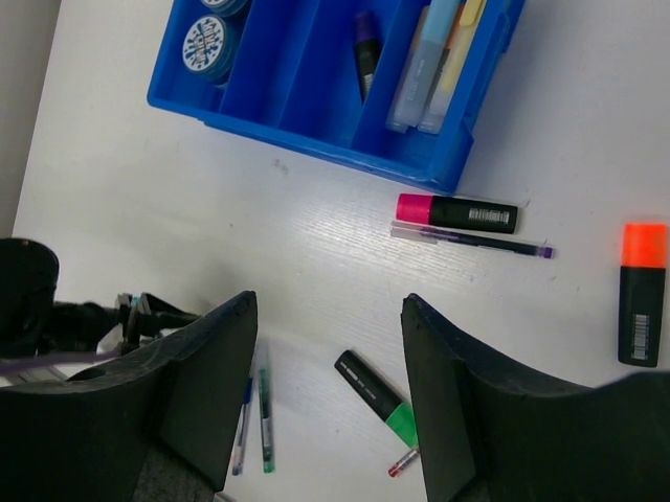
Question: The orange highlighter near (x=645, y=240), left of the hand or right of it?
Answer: Right.

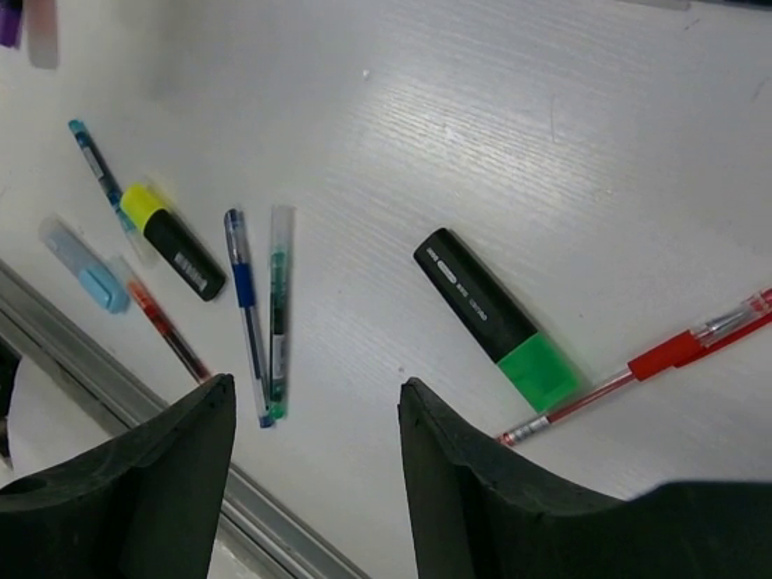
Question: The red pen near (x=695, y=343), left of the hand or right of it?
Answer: Right.

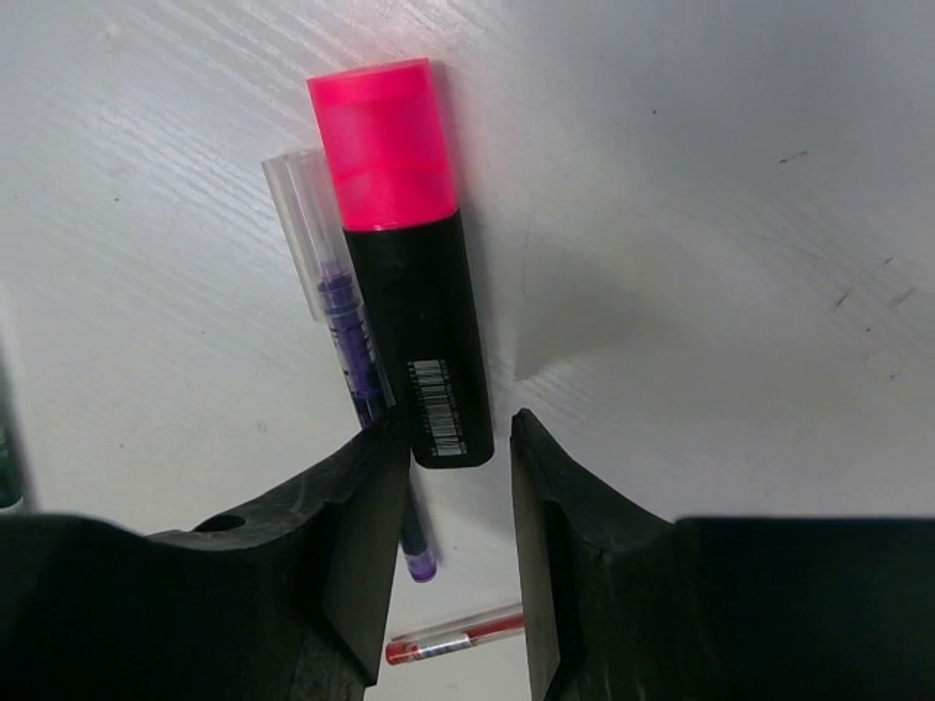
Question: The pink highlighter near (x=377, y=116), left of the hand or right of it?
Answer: Left.

